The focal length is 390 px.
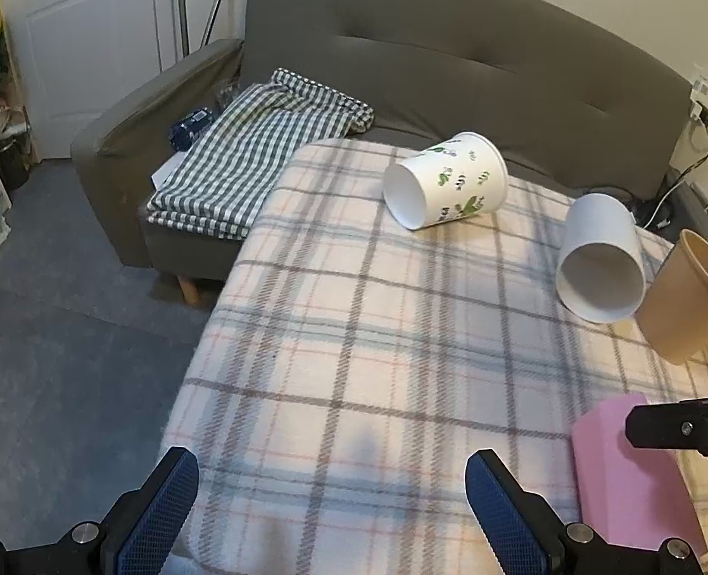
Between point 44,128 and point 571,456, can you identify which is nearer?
point 571,456

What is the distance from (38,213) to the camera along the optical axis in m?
1.07

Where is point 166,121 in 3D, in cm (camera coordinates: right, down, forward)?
(-37.6, -36.0, 69.4)

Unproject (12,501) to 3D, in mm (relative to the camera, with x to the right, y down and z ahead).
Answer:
(-698, 402, 469)

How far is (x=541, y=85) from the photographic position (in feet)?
2.51

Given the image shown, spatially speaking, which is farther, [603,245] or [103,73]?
[103,73]

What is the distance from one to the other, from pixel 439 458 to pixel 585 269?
0.20m

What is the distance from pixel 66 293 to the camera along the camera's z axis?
2.757 ft

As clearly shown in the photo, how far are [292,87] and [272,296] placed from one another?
78.4cm

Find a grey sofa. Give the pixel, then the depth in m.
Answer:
(472, 61), 0.777 m

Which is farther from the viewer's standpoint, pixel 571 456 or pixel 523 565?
pixel 571 456

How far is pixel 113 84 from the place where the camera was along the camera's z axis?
1064 mm

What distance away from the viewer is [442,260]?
0.28 metres

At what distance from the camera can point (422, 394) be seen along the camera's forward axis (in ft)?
0.66

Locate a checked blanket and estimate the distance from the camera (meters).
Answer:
(251,156), 0.668 meters

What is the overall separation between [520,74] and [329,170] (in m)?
0.72

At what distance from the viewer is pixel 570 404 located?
209mm

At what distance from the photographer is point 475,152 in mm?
278

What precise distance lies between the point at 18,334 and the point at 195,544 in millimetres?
1003
